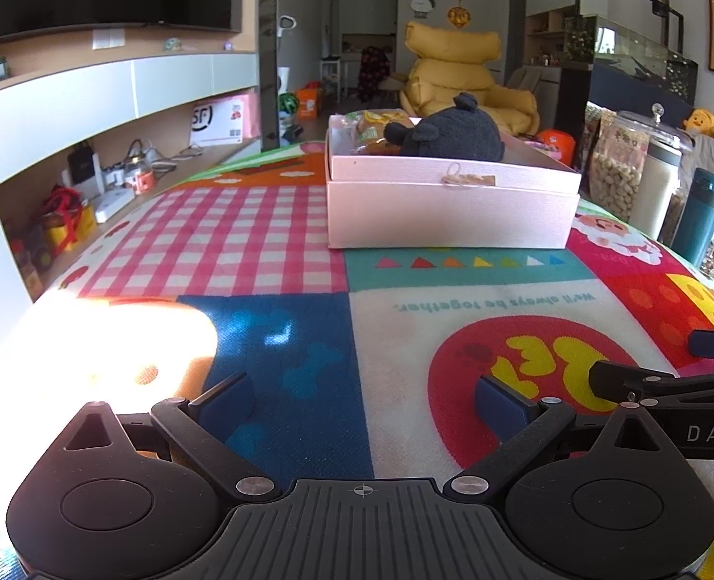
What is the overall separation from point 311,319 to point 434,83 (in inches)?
85.64

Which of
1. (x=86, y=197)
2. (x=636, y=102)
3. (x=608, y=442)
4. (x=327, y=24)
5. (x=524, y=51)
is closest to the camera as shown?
(x=608, y=442)

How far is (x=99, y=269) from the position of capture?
227mm

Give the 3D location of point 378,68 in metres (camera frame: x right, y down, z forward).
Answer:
(0.222, -2.328, 3.325)

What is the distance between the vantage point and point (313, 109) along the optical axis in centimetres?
369.0

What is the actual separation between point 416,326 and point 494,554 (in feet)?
0.499

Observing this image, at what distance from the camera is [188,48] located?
1.219 meters

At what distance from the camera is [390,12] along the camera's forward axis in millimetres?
4430

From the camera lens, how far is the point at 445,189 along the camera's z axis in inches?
9.23

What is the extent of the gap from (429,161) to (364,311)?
0.108 metres

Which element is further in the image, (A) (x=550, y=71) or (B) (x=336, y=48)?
(B) (x=336, y=48)

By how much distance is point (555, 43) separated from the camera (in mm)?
2977

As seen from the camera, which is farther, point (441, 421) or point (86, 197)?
point (86, 197)

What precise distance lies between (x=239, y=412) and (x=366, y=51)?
4.136 meters

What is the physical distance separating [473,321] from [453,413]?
0.065 metres

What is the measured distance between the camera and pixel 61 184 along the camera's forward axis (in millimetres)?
848

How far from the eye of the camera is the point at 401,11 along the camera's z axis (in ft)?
13.809

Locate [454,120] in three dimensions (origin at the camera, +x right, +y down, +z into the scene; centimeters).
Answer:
(6.8, -11.9, 23.0)

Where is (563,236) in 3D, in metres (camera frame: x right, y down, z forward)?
(0.167, -0.044, 0.260)

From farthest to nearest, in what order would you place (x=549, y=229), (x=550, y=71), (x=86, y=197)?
(x=550, y=71), (x=86, y=197), (x=549, y=229)

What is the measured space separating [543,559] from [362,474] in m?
0.093

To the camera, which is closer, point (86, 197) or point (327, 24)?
point (86, 197)

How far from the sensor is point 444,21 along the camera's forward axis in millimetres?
4186
